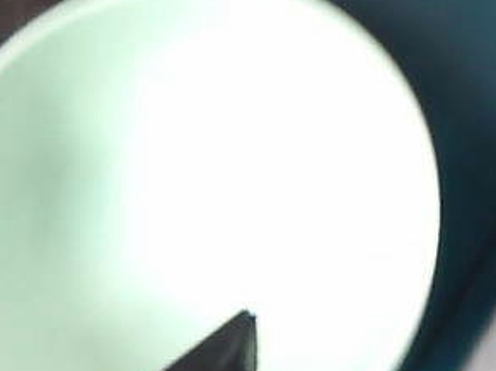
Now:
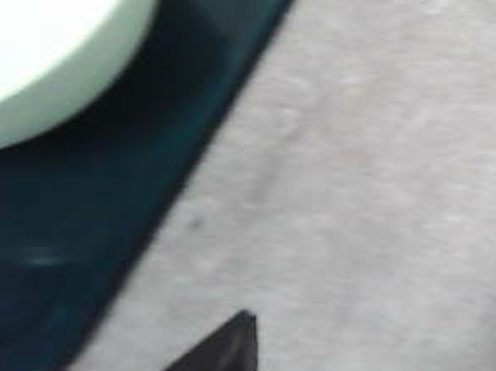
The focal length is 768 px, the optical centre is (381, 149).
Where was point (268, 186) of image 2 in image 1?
out of view
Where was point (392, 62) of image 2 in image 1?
out of view
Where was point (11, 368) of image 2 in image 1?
out of view
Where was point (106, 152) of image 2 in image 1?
out of view
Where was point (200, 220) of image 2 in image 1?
out of view
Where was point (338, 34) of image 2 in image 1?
out of view
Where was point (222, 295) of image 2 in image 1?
out of view
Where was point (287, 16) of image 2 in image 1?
out of view
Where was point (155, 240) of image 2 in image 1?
out of view
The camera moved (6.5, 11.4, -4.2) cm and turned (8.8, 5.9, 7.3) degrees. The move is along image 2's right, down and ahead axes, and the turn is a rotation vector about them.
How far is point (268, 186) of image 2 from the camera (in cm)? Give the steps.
In image 1: out of view, so can't triangulate
Depth ≈ 25.3 cm
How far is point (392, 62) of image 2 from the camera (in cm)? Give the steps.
In image 1: out of view, so can't triangulate
Depth ≈ 27.1 cm
